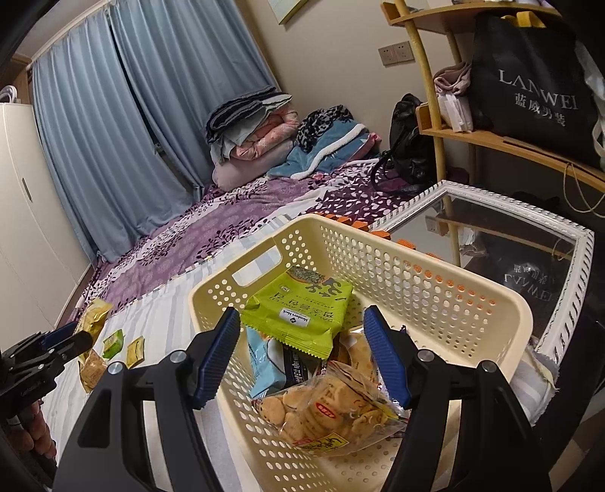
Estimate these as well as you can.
- distance from camera to the spot at pixel (289, 310)? Roughly is fine.
- 192 mm, roughly.
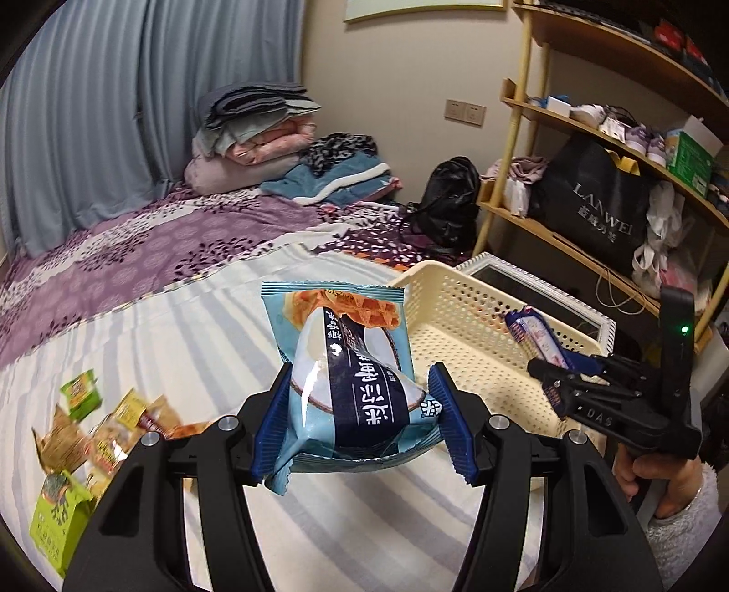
- distance from camera to the spot at pixel (477, 492)? Roughly is fine.
- 216 mm, roughly.
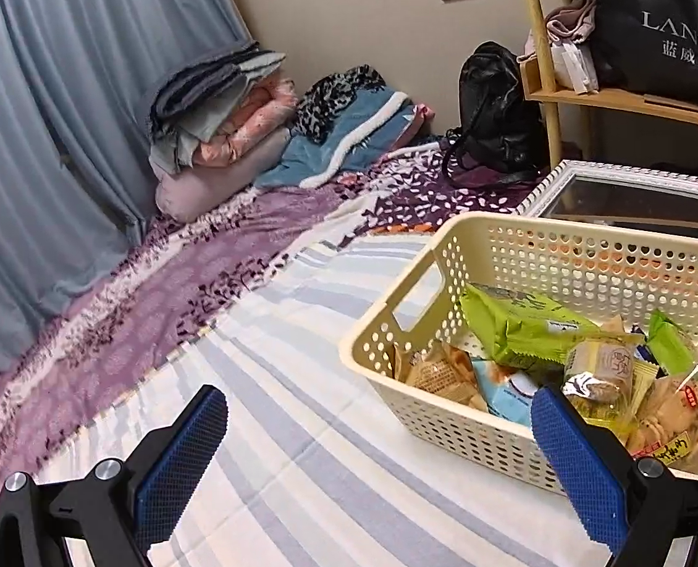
- distance from camera to the spot at pixel (376, 236)? Roughly is fine.
- 639 mm, roughly.
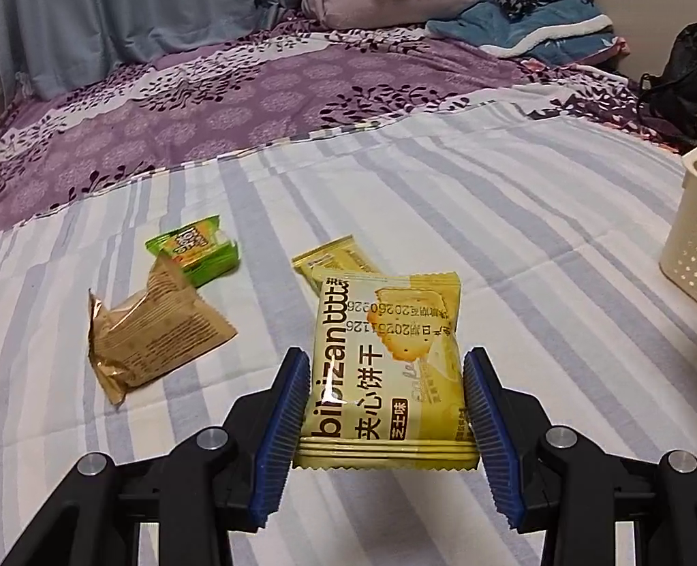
- distance from camera to the spot at pixel (531, 3)? Roughly is fine.
- 962 mm, roughly.
